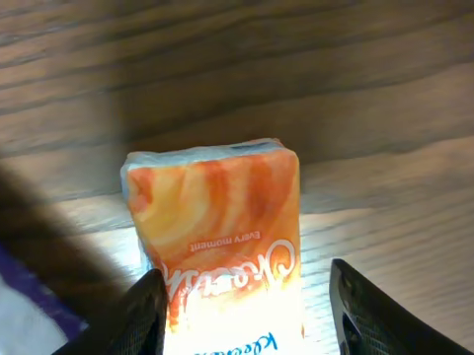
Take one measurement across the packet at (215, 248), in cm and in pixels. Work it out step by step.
Actual span ≈ 4.4 cm
Opposite edges: (145, 251), (299, 246)
Span in pixels = sqrt((299 - 145)^2 + (251 - 246)^2) = 154 px
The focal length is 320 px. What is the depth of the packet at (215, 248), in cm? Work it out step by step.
Distance from the camera = focal length * actual span / span in pixels = 320 * 4.4 / 154 = 9.1 cm
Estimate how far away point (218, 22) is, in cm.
10.4
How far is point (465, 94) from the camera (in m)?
0.12
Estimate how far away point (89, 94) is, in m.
0.10
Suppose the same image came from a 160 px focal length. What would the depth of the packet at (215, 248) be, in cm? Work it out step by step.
Distance from the camera = focal length * actual span / span in pixels = 160 * 4.4 / 154 = 4.6 cm
